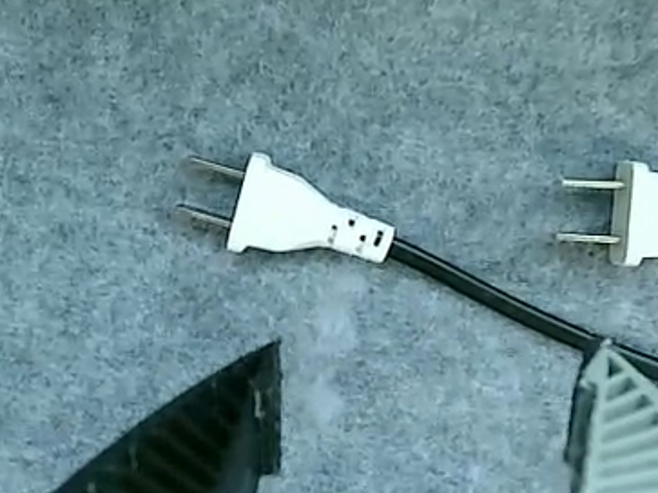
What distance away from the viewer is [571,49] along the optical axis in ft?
0.631

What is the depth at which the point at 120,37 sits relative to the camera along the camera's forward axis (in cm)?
20.3

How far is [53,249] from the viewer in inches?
8.45

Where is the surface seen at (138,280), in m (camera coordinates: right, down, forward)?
(-0.050, 0.009, 0.214)

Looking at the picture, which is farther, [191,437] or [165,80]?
[165,80]

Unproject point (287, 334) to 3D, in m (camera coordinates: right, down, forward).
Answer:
(-0.011, 0.023, 0.212)

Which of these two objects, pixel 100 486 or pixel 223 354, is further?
pixel 223 354

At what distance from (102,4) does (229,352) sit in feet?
0.305

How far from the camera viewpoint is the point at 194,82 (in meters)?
0.203

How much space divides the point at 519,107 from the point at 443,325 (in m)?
0.057

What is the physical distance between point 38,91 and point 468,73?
10.7cm

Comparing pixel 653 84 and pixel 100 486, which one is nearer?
pixel 100 486

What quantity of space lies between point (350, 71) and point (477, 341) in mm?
74

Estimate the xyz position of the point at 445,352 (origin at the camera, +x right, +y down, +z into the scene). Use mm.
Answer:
(30, 27, 208)

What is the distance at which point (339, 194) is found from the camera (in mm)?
204

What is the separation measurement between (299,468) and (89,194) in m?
0.091

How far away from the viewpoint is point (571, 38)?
0.192 meters

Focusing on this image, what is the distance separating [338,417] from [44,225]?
9.2 centimetres

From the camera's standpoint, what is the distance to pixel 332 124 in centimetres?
20.1

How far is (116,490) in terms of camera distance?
0.098m

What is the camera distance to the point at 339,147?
20.2 cm
